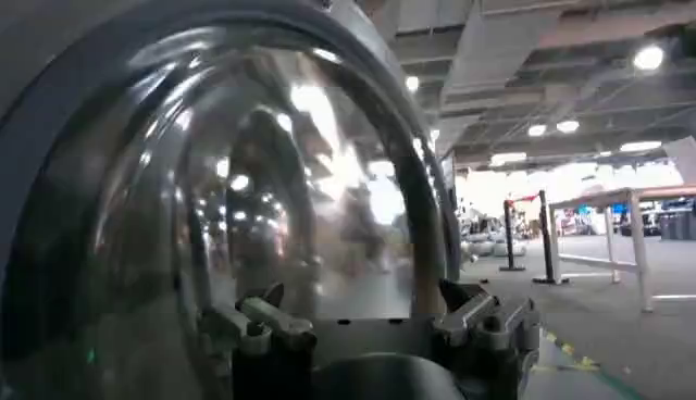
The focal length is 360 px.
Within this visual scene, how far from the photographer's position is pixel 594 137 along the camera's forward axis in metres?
8.24

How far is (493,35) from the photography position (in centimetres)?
521.8
